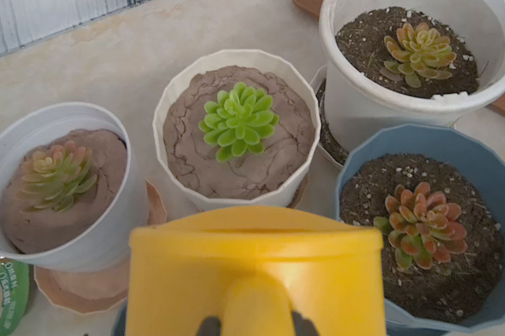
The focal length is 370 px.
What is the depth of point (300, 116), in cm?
30.8
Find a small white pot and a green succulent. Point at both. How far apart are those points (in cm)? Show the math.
Small white pot: pixel (260, 60), depth ≈ 33.1 cm
Green succulent: pixel (238, 122), depth ≈ 29.4 cm
Offset across the image ≈ 5.5 cm
Depth offset = 33.1 - 29.4 = 3.7 cm
Total distance = √(offset across the image² + depth offset²) = √(5.5² + 3.7²) = 6.6 cm
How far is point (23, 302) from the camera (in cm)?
34.7
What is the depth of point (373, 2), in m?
0.385
